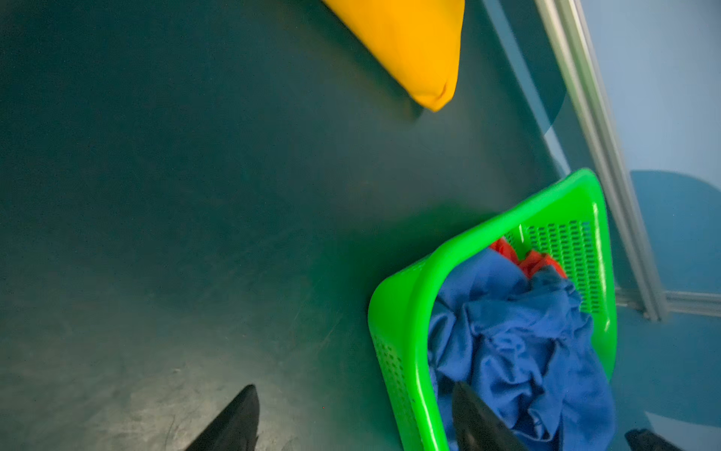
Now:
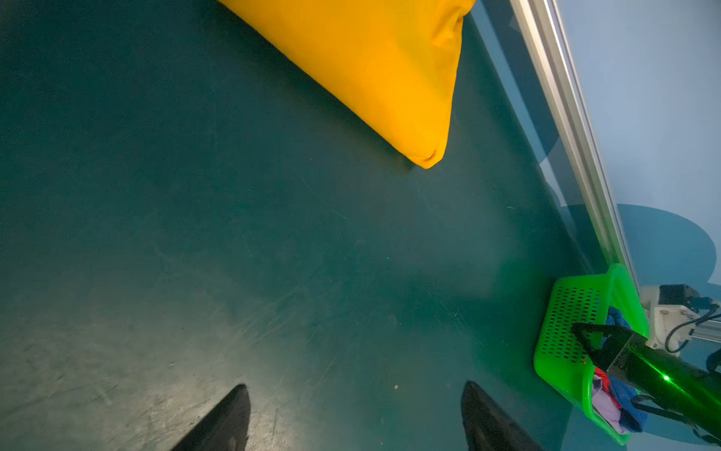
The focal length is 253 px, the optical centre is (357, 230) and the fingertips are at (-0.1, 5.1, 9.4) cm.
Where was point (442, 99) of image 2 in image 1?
[452, 29]
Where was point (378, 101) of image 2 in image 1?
[386, 21]
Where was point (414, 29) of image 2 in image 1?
out of view
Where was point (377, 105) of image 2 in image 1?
[386, 26]
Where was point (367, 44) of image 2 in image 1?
out of view
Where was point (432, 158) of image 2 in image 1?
[442, 96]
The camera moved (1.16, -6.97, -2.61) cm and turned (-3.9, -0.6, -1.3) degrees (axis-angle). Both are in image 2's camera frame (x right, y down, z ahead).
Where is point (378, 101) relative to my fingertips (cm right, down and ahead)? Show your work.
Same point in image 1: (386, 21)
Lens distortion: small
With the camera's turn undone = (386, 21) rotated by (3.9, 0.6, 1.3) degrees = (396, -9)
Shift in y = -9 - 101 = -110 px
Pixels from centre = -9 - 230 = -239 px
Depth = (focal length * move down - pixels from centre * move ahead) / shift = (253 * (-6.97) - (-239) * (-2.61)) / (-110) = (-1763.41 - 623.79) / (-110) = -2387.2 / (-110) = 21.7 cm
Right of the camera ~ 1.8 cm
Down from the camera ~ -10.3 cm
From the fingertips = (right, down, depth) - fingertips = (1.8, -10.3, 21.7) - (-0.1, 5.1, 9.4) = (1.9, -15.4, 12.3) cm
If I closed now, would that point be between the fingertips? no
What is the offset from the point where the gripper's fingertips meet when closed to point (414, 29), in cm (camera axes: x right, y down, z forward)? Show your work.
Same point in image 1: out of view, so can't triangulate
Estimated depth ~ 22.2 cm
Right of the camera ~ 5.0 cm
Down from the camera ~ -16.6 cm
From the fingertips = (right, down, depth) - fingertips = (5.0, -16.6, 22.2) - (-0.1, 5.1, 9.4) = (5.1, -21.7, 12.8) cm
If I closed now, would that point be between the fingertips? no
